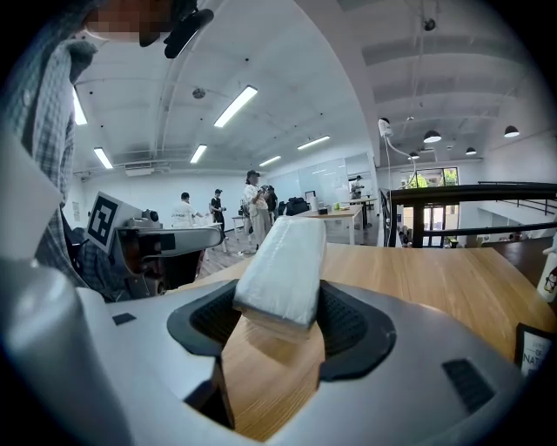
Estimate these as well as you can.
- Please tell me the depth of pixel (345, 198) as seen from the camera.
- 462.3cm
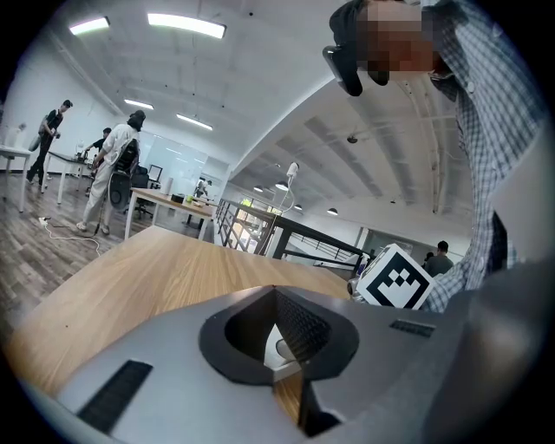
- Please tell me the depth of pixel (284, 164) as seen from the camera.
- 552.8cm
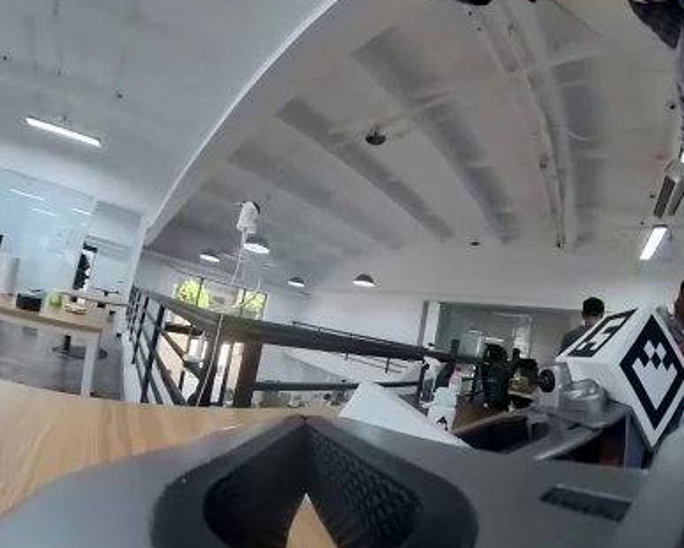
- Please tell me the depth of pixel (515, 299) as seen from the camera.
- 500.8cm
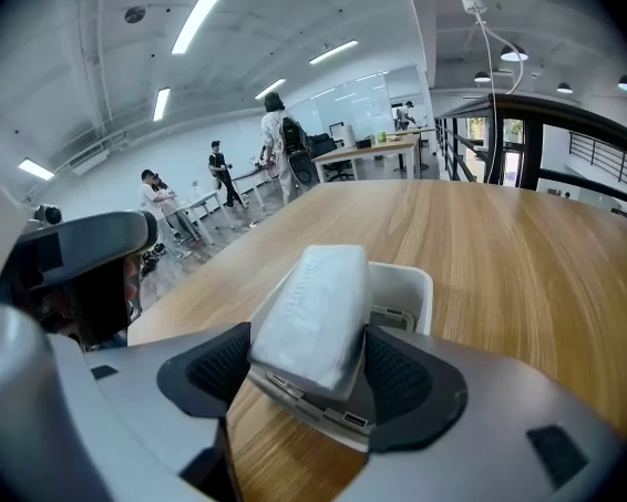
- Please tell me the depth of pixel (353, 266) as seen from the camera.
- 11.2cm
